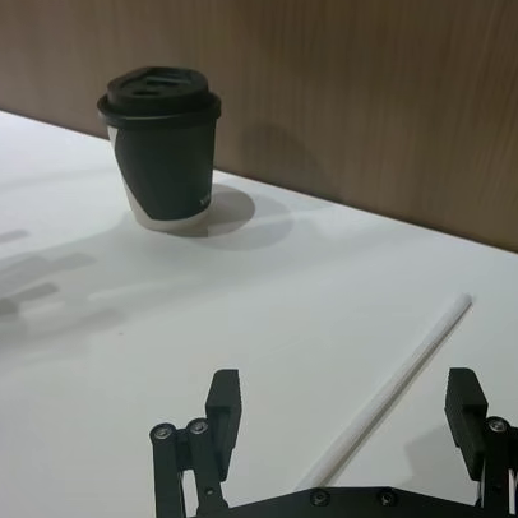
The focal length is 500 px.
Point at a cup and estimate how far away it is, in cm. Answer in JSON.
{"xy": [161, 112], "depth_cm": 33.8}
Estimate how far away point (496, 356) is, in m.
0.317
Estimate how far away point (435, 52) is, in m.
0.359
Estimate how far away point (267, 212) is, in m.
0.438
